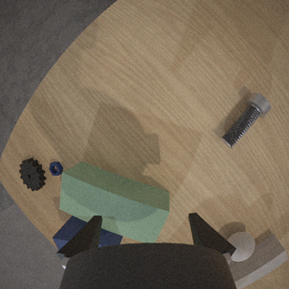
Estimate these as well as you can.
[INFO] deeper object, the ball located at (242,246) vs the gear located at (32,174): gear
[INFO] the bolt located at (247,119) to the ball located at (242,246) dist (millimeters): 142
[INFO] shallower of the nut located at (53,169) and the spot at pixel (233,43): spot at pixel (233,43)
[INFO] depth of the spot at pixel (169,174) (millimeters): 173
